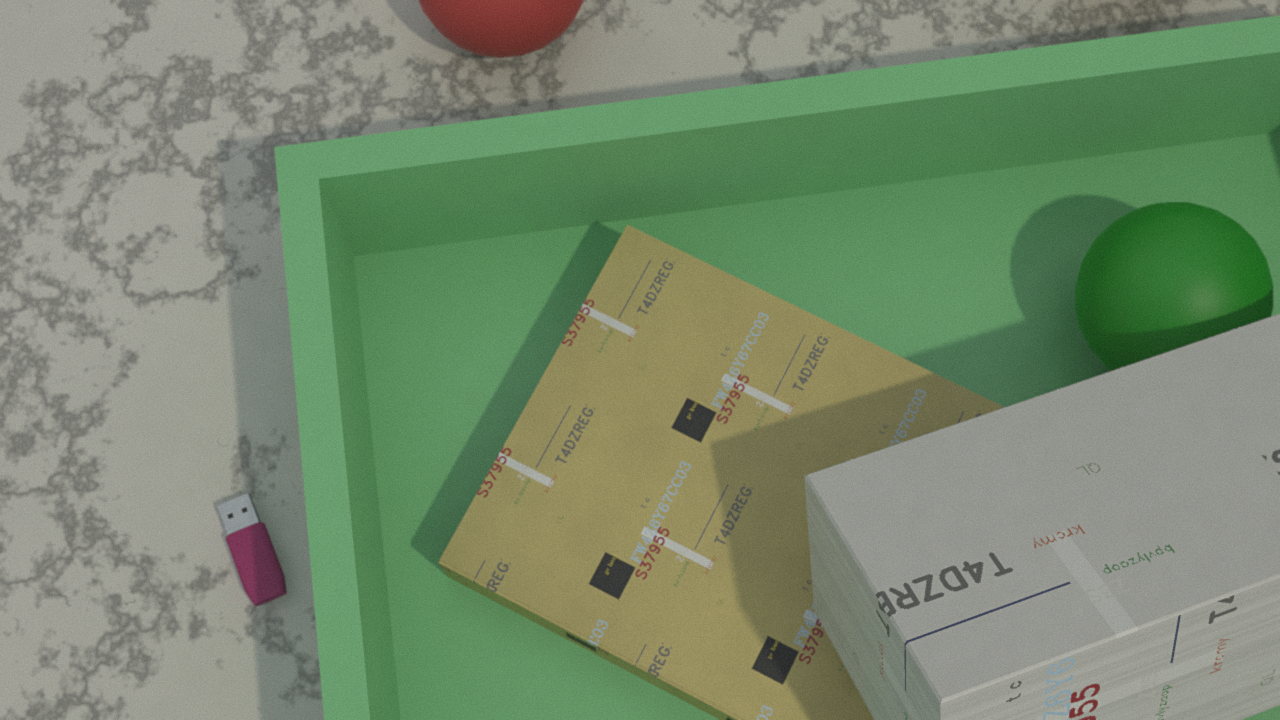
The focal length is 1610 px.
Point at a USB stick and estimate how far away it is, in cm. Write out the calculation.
Position in the image: (252, 550)
Opposite edges: (233, 499), (270, 600)
Size in pixels = sqrt((270 - 233)^2 + (600 - 499)^2) = 108 px
Real size: about 3.9 cm
Depth = focal length * real size / size in pixels = 1610 * 3.9 / 108 = 58.1 cm
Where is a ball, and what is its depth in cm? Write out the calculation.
Position in the image: (1169, 282)
Opposite edges: (1075, 306), (1257, 244)
Size in pixels = sqrt((1257 - 1075)^2 + (306 - 244)^2) = 192 px
Real size: about 6.3 cm
Depth = focal length * real size / size in pixels = 1610 * 6.3 / 192 = 52.8 cm
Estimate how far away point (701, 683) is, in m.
0.534
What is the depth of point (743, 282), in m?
0.576
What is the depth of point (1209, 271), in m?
0.537
